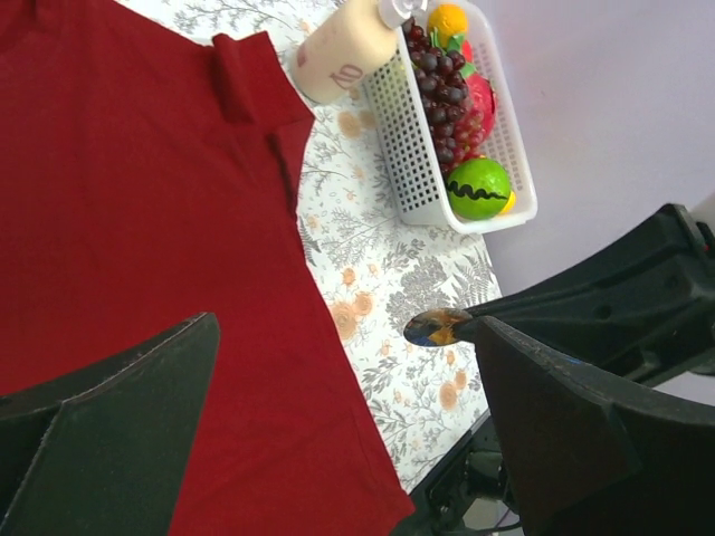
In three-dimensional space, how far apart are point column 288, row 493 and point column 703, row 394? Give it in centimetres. About 64.4 cm
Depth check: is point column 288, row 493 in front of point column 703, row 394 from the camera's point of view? Yes
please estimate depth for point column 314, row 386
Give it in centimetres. About 47.4 cm
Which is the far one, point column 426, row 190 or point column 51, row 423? Point column 426, row 190
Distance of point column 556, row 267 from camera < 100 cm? Yes
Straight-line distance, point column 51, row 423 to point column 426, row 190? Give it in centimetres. About 52.4 cm
